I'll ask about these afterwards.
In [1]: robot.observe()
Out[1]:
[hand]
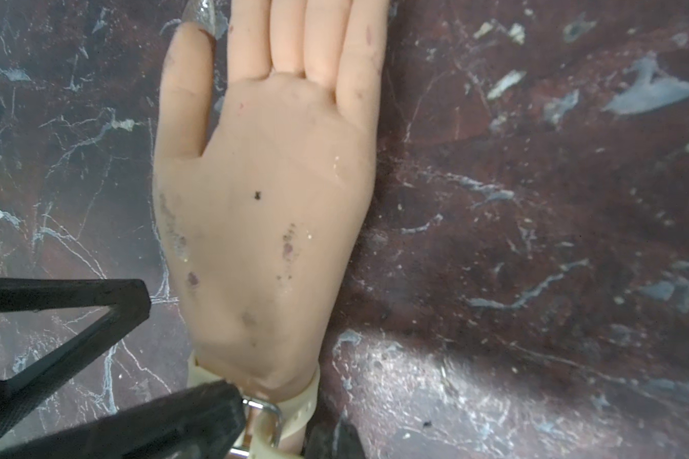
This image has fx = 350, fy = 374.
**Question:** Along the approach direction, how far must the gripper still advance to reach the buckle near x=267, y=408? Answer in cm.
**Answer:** approx. 1.8cm

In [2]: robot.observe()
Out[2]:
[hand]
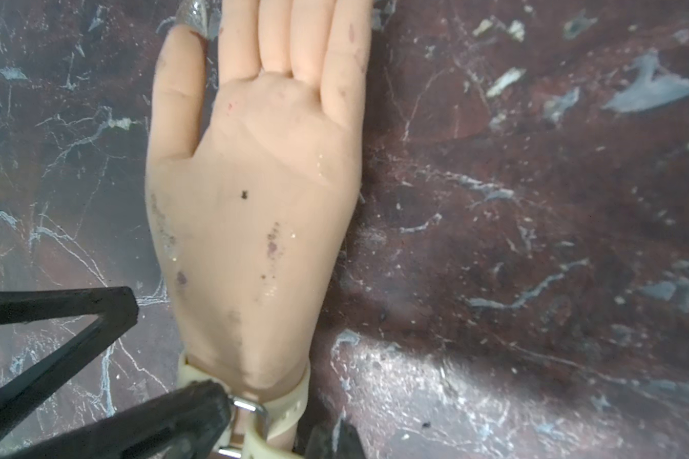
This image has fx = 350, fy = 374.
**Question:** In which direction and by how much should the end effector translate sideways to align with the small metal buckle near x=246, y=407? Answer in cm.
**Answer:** left: 2.9cm

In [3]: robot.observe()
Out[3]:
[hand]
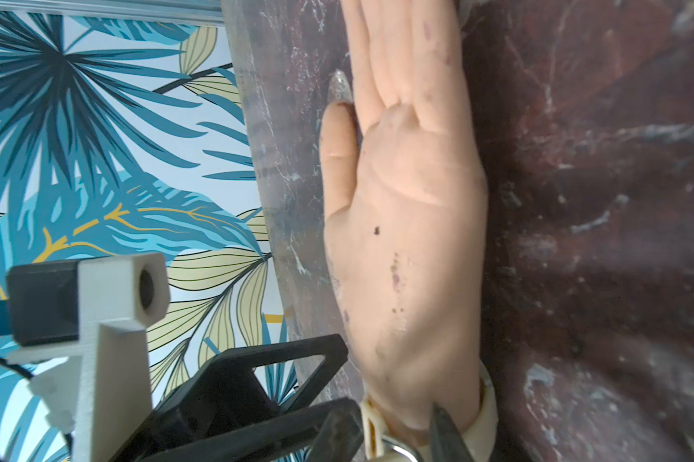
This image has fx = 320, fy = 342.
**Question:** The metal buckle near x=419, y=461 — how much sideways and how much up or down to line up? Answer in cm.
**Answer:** right: 1.0cm / down: 1.1cm

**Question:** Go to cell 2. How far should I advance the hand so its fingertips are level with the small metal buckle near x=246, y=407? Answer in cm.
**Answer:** approx. 1.7cm

